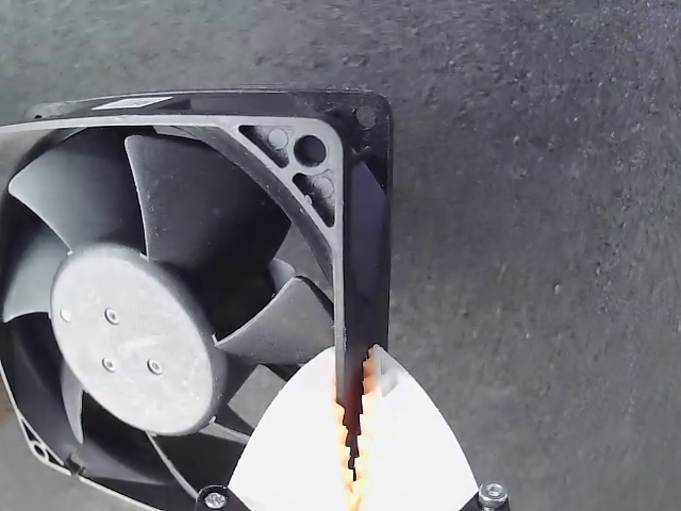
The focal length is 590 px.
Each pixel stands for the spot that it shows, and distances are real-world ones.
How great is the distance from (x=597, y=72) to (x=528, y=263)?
6.3 cm

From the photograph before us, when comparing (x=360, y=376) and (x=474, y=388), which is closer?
(x=360, y=376)

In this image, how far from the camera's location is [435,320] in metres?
0.188

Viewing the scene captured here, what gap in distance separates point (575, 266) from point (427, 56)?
0.254 feet

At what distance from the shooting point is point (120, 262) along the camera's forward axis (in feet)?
0.449

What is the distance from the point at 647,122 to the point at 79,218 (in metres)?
0.163

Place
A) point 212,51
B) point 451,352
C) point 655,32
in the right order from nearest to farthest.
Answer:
point 655,32 → point 212,51 → point 451,352

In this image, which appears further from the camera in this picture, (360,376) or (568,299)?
(568,299)

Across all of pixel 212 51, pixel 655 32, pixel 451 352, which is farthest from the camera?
pixel 451 352

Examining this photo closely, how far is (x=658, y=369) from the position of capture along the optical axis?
0.569 ft

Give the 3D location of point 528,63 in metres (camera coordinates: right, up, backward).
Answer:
(0.051, 0.058, -0.150)

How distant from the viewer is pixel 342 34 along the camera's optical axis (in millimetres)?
160

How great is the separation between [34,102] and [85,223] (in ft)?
0.312

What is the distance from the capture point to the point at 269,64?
0.168 m

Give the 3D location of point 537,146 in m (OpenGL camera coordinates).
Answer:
(0.055, 0.035, -0.159)

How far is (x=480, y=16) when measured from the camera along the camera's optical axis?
0.148m

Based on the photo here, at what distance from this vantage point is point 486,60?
153 millimetres

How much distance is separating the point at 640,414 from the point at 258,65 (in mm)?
176

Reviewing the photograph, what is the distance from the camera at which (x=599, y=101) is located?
0.149 m

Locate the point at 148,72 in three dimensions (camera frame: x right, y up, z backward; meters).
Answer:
(-0.068, 0.066, -0.178)

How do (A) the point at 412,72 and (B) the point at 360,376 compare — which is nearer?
(B) the point at 360,376

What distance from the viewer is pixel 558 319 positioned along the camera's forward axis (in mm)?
177

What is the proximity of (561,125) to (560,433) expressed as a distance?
0.109m
